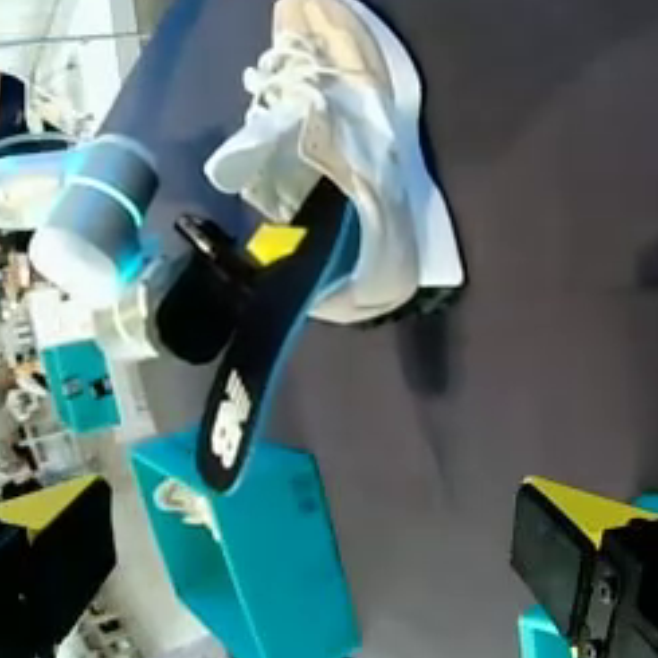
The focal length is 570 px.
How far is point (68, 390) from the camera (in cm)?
161.5
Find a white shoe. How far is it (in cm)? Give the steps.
Pixel: (334, 111)
Edge pixels: (212, 181), (416, 133)
Size in pixels = sqrt((416 - 212)**2 + (181 - 133)**2) = 210 px
Physical size ~ 15.3 cm
Depth = focal length * physical size / size in pixels = 570 * 15.3 / 210 = 41.5 cm
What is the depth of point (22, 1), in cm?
343.1
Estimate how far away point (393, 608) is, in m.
0.569
